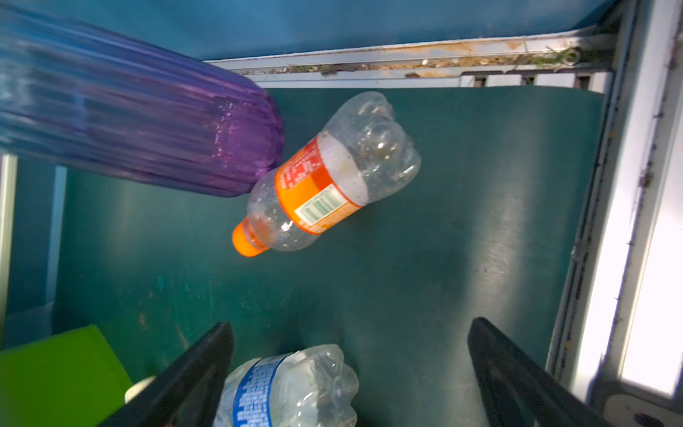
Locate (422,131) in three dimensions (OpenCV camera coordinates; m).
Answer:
(0.060, -0.047, 0.181)

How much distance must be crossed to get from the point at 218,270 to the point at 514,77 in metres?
0.320

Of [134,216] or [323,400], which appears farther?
[134,216]

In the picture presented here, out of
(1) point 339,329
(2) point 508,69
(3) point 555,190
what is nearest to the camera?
(3) point 555,190

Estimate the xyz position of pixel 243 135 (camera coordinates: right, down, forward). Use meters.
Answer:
(-0.081, -0.048, 0.194)

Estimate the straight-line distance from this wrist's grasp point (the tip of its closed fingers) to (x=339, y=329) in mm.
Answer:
125

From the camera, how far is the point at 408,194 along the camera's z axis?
0.184m

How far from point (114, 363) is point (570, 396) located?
51.9 centimetres

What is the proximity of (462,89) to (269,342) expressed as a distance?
26.9 centimetres

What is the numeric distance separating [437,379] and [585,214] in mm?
142

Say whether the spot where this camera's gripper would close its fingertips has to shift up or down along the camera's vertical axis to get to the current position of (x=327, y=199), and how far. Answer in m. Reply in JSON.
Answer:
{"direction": "up", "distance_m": 0.050}

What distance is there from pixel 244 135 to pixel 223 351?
151mm

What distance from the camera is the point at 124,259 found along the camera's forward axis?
34.9 centimetres

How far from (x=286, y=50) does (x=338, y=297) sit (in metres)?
0.251

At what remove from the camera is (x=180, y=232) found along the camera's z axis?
29.7 centimetres

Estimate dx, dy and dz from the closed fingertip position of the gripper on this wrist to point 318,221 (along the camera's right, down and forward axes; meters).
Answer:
(-0.015, -0.035, 0.070)

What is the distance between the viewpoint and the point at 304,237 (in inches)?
6.85

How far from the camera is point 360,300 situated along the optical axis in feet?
0.653

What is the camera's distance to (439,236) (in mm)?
175

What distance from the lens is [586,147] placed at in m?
0.144

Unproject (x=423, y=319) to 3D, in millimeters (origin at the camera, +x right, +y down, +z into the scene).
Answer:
(60, 85, 179)

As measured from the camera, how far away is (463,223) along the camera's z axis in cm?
16.8

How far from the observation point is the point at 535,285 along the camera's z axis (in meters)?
0.153

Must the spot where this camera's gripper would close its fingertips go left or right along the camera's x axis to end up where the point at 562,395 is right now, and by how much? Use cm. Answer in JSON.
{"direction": "right", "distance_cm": 5.9}

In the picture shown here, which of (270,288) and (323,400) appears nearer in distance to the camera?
(323,400)

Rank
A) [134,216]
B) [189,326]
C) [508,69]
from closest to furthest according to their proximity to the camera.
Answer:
[508,69]
[189,326]
[134,216]
